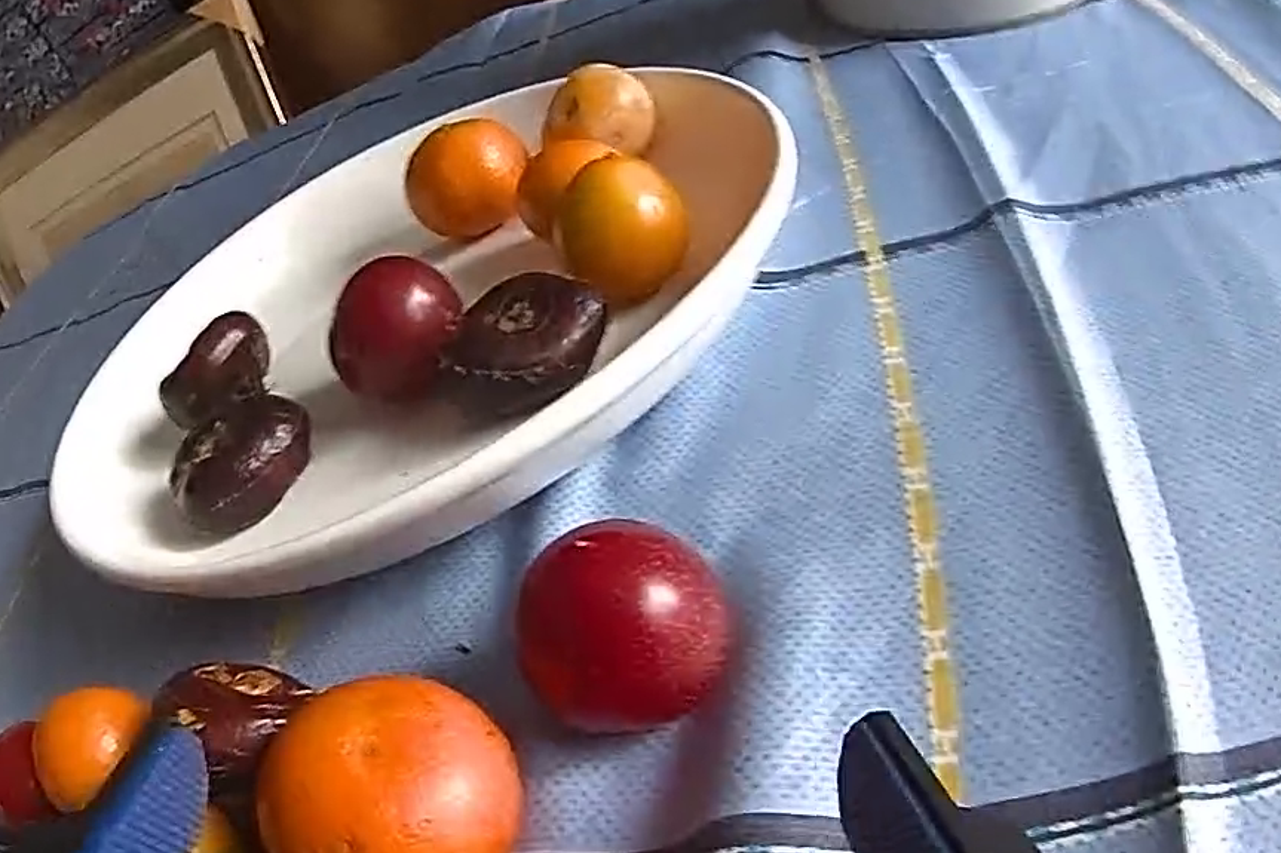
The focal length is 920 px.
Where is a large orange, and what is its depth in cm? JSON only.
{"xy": [391, 800], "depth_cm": 13.6}
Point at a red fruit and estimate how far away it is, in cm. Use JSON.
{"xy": [622, 619], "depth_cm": 14.8}
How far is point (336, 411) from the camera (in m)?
0.28
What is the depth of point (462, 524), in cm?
19.2
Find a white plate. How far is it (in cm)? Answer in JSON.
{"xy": [722, 143], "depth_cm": 27.1}
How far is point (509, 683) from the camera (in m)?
0.18
